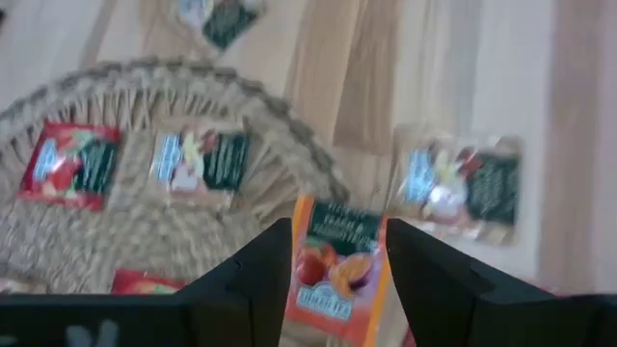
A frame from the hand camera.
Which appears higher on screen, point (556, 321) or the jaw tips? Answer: the jaw tips
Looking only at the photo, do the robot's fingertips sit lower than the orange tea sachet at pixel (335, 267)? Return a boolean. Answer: false
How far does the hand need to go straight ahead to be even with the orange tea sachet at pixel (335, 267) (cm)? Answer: ~6.3 centimetres
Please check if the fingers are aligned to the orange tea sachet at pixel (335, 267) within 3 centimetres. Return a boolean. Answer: false
